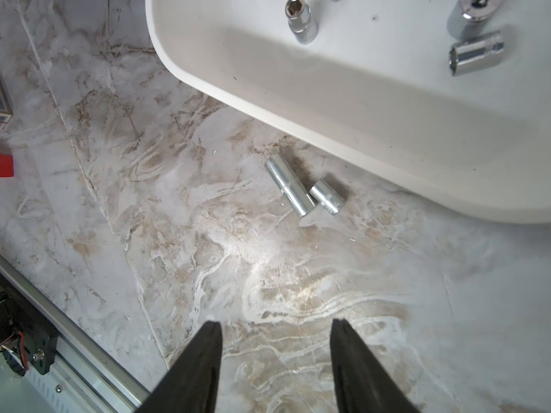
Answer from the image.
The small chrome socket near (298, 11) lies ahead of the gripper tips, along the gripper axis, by 12.7 cm.
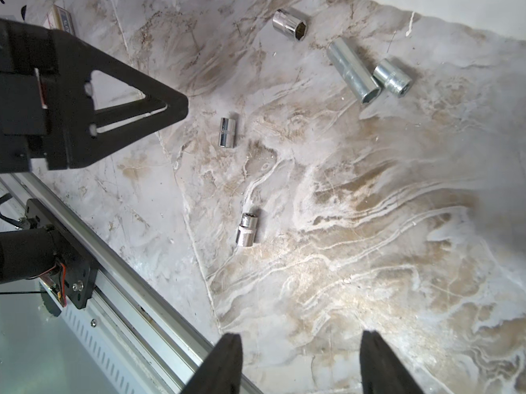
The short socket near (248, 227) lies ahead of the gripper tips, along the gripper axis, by 13.5 cm.
